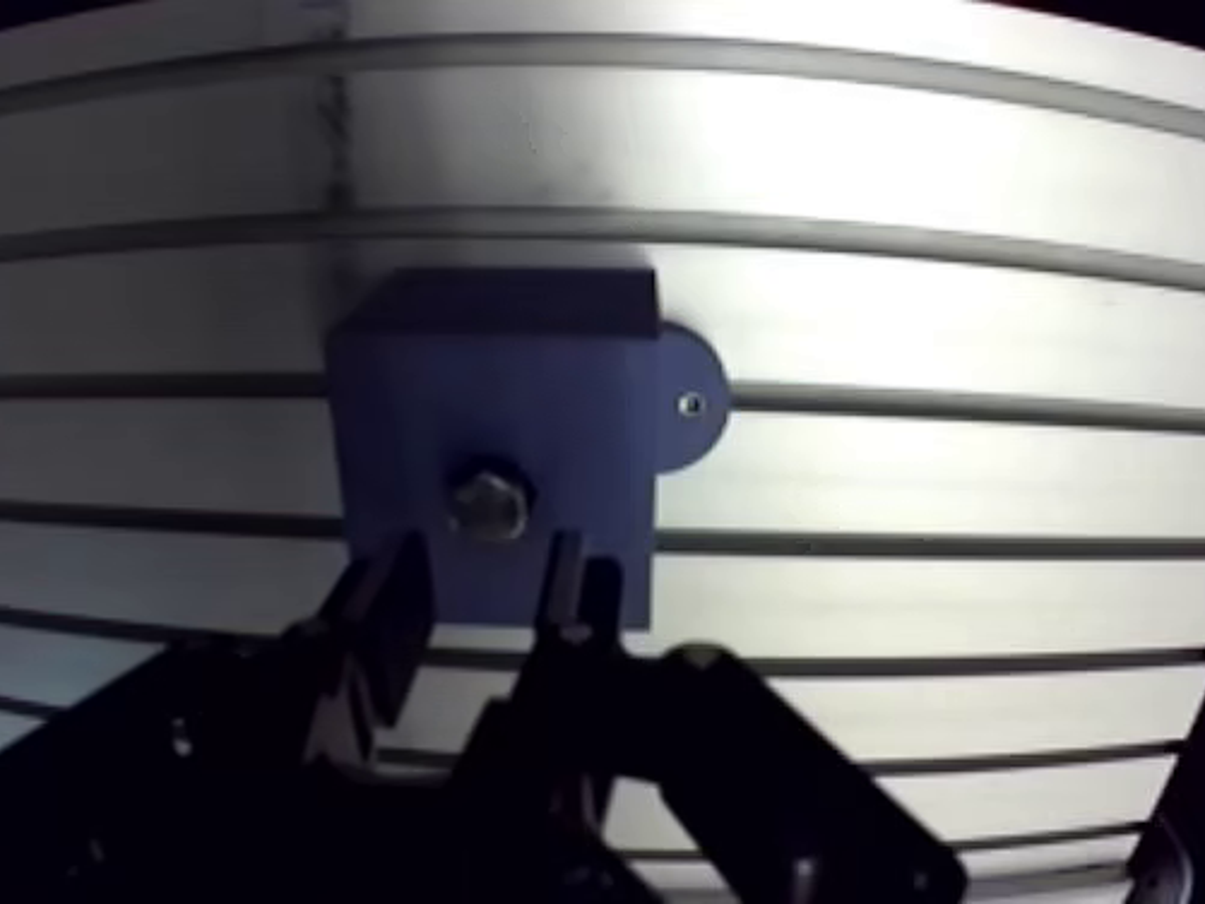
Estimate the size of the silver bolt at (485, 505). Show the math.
Real span ≈ 1.8 cm
Edges: (450, 501), (528, 511)
Span in the image = √((528 - 450)² + (511 - 501)²) = 79 px
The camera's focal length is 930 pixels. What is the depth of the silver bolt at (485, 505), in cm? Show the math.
Distance = focal length · real span / span in the image = 930 · 1.8 / 79 = 21.2 cm
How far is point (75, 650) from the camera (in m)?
0.32
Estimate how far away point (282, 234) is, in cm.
25.5
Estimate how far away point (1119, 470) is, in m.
0.28
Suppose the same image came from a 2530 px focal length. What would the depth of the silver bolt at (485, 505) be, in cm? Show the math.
Distance = focal length · real span / span in the image = 2530 · 1.8 / 79 = 57.6 cm
